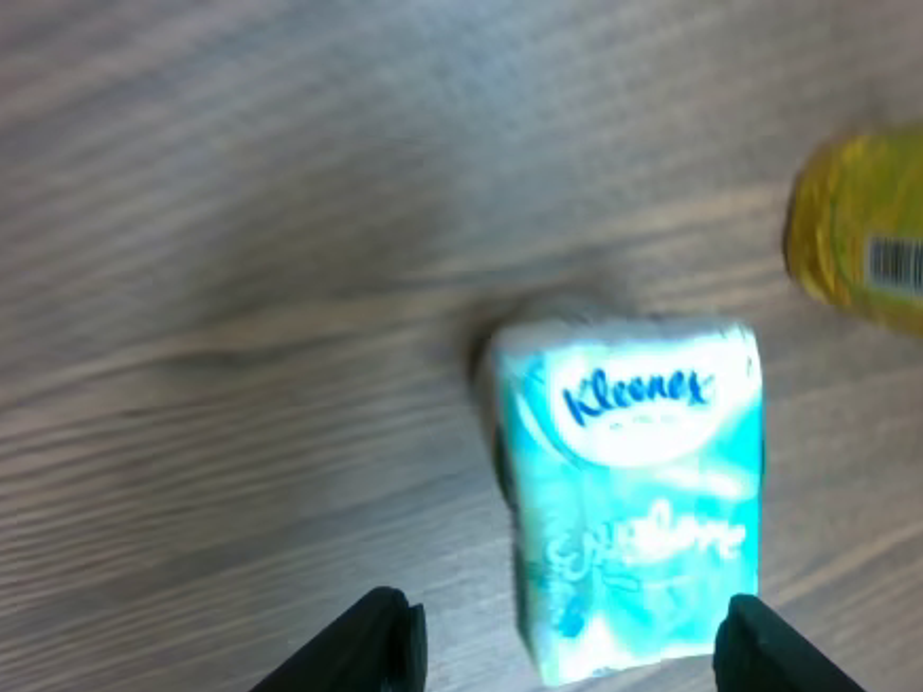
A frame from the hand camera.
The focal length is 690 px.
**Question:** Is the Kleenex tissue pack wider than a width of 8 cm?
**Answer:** no

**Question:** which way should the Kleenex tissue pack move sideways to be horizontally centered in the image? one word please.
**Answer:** left

